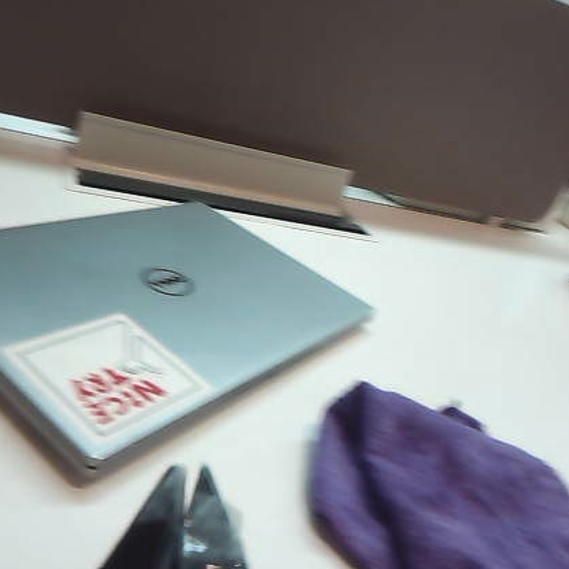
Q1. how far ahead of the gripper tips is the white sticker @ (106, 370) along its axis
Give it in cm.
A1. I'd say 22.0 centimetres.

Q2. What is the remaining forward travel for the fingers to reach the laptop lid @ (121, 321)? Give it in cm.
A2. About 27.5 centimetres, forward only.

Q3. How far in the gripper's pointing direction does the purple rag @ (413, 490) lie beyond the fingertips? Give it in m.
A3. I'd say 0.176 metres.

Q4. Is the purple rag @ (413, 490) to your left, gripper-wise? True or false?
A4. false

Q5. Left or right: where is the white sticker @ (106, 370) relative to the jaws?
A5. From what I can see, left.

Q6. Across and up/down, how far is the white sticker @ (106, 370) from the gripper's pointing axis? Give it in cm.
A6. Move the gripper 7.8 centimetres to the left and 16.7 centimetres down.

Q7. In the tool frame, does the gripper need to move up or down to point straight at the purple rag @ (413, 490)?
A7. In the gripper frame, the vertical direction toward the purple rag @ (413, 490) is down.

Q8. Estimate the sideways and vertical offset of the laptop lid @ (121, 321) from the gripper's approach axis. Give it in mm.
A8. To line the gripper up with the laptop lid @ (121, 321) in its own frame, it should move 80 millimetres to the left and 171 millimetres down.

